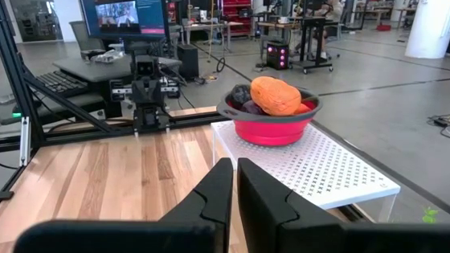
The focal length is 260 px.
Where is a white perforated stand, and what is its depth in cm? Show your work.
Location: (314, 165)
Endpoints: (212, 123), (394, 198)
Size in the image = √((394 − 212)² + (198 − 123)²) = 197 px
Actual size ≈ 37.5 cm
Depth = focal length × actual size / size in the image = 260 × 37.5 / 197 = 49.5 cm
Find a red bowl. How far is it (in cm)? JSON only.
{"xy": [263, 130], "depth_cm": 48.0}
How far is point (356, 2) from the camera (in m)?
5.612
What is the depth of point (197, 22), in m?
5.296
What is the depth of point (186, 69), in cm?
463.1
